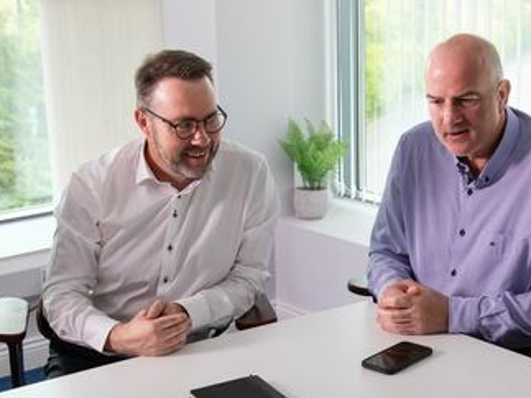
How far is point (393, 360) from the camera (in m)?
2.076
